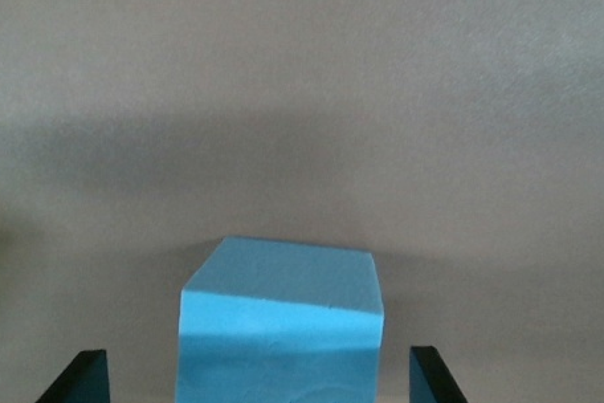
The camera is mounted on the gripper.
### The blue block at (282, 321): lateral and vertical shift needed to align the TCP? Answer in a sentence.
The sideways and vertical offset from the gripper's axis to the blue block at (282, 321) is 8 mm to the right and 20 mm up.

### The blue block at (282, 321) is how far from the camera? Answer in a sentence.
The z-distance from the camera to the blue block at (282, 321) is 142 mm.

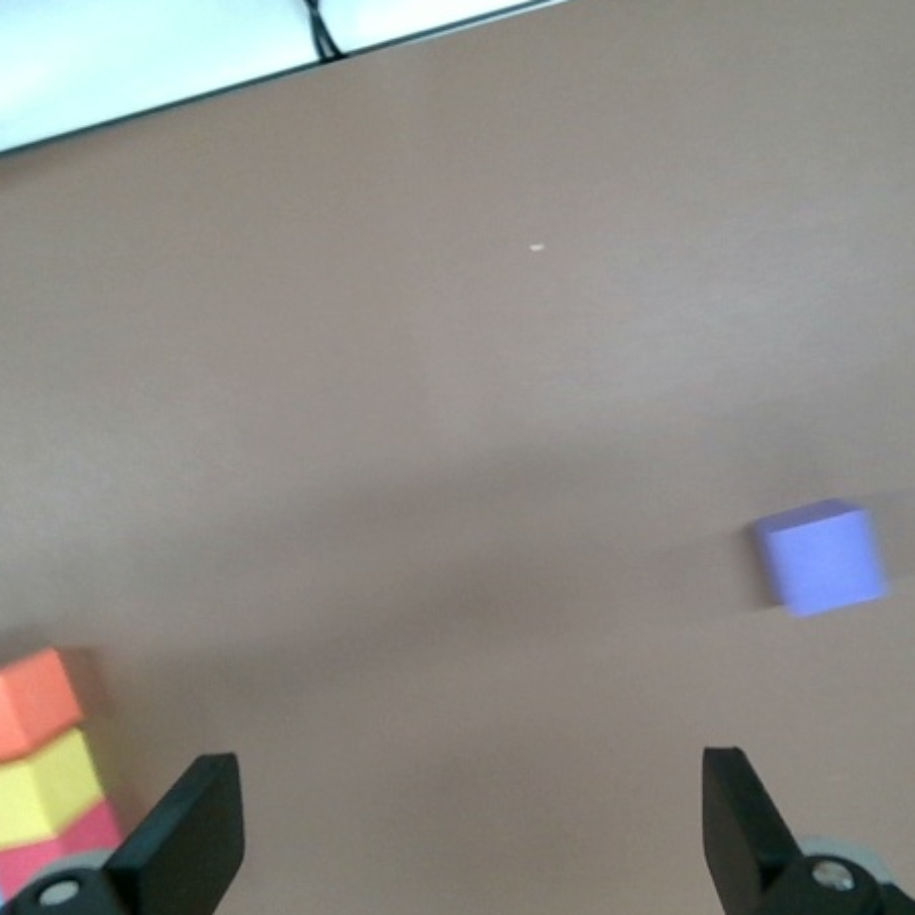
### The light blue block at (818, 547) is how far from the camera? Answer in a sentence.
The z-distance from the camera to the light blue block at (818, 547) is 515 mm.

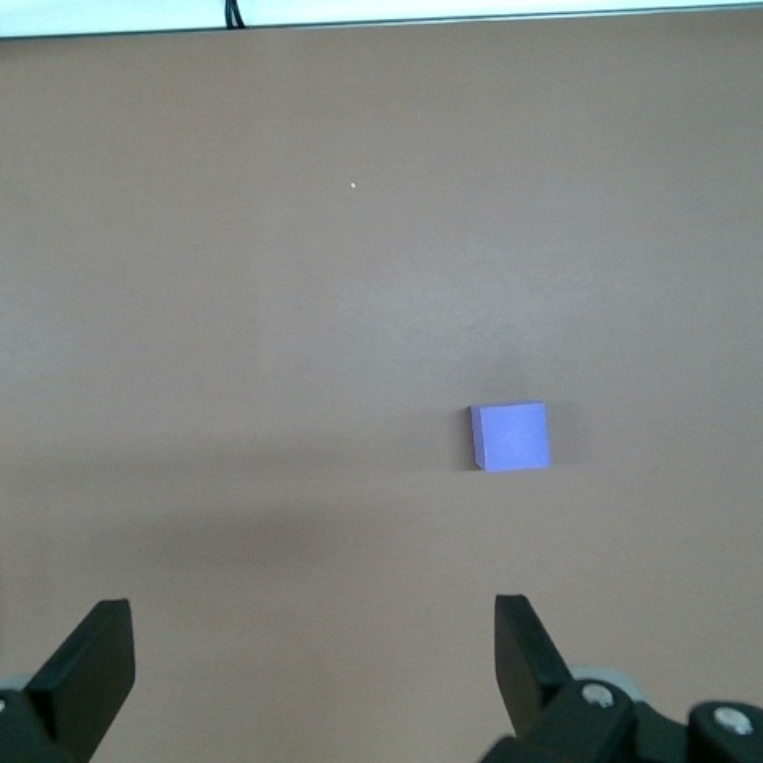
### The light blue block at (507, 429) is how far from the camera? Answer in a sentence.
The z-distance from the camera to the light blue block at (507, 429) is 570 mm.

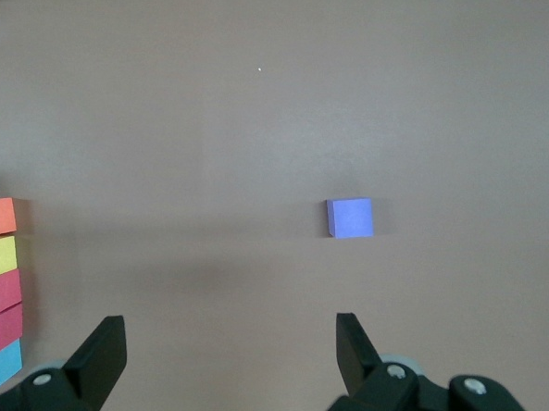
### The light blue block at (350, 214) is how far from the camera? Answer in a sentence.
The z-distance from the camera to the light blue block at (350, 214) is 567 mm.

